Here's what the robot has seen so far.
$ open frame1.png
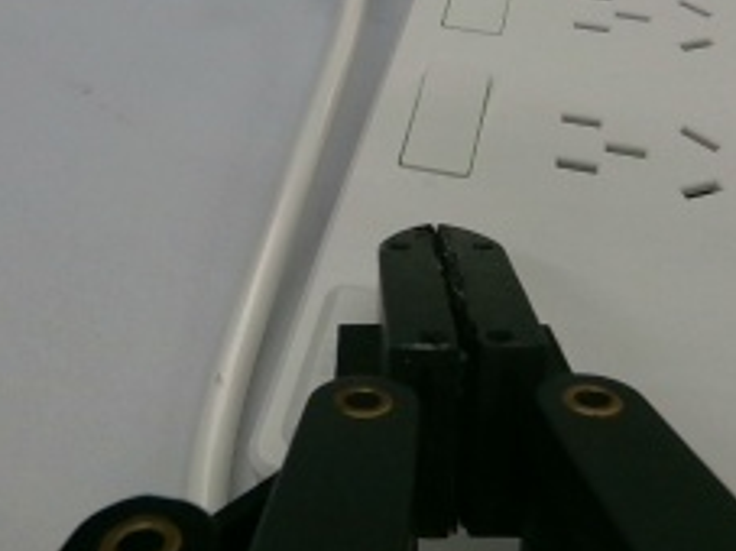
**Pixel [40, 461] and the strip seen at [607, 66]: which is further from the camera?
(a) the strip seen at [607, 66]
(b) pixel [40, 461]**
a

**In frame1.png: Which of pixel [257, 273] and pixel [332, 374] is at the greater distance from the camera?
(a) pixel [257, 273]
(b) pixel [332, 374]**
a

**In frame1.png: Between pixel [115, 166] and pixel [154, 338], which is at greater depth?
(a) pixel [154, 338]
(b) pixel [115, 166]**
b

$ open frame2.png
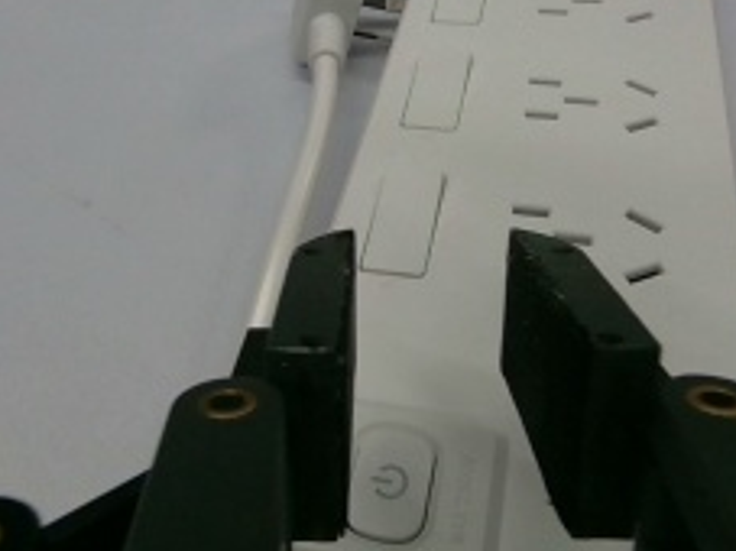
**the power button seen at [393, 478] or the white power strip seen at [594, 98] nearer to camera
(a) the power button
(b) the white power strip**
a

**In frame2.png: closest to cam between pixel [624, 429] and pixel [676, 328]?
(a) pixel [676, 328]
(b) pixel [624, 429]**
b

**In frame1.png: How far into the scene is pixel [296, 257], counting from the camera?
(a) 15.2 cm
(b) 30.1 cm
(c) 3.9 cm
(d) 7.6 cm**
a

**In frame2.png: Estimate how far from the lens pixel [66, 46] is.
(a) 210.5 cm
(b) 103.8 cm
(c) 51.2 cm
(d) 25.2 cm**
d

